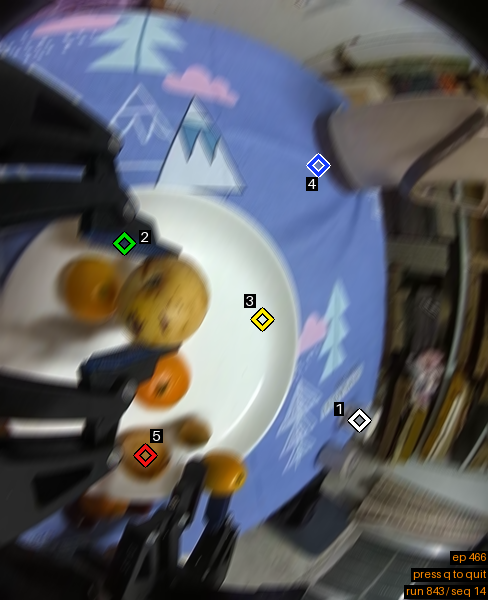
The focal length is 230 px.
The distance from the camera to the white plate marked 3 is 21.9 cm.
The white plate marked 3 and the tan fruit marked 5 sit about 15.9 cm from each other.
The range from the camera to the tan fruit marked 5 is 13.6 cm.
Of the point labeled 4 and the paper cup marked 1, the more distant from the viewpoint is the paper cup marked 1.
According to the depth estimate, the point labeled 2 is 8.0 cm from the camera.
